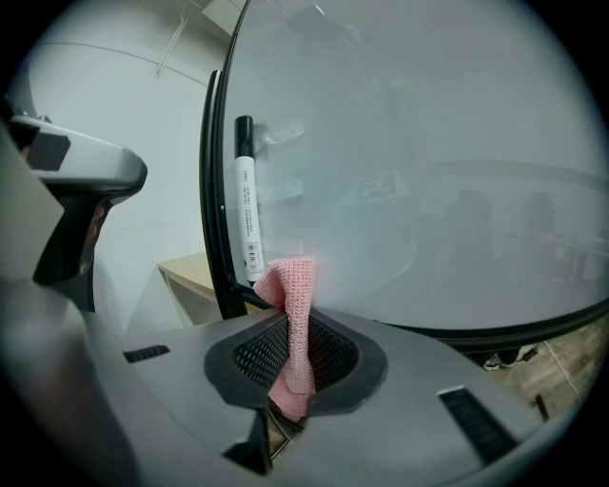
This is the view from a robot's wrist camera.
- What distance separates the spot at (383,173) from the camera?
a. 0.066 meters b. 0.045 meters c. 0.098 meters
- a
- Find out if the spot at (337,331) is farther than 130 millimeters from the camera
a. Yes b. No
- b
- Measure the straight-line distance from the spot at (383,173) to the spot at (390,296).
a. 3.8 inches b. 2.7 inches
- b
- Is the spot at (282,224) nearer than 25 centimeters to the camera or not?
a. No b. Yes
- b
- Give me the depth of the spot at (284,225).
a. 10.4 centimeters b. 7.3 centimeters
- a
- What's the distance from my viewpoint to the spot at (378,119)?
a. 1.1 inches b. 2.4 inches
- b
